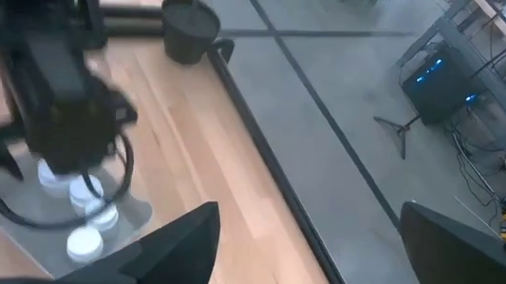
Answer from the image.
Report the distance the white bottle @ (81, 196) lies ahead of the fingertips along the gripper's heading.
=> Something like 27.1 centimeters.
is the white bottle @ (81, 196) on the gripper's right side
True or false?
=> False
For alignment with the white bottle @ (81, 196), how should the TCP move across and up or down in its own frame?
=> Move 27.7 centimeters left and 11.9 centimeters down.
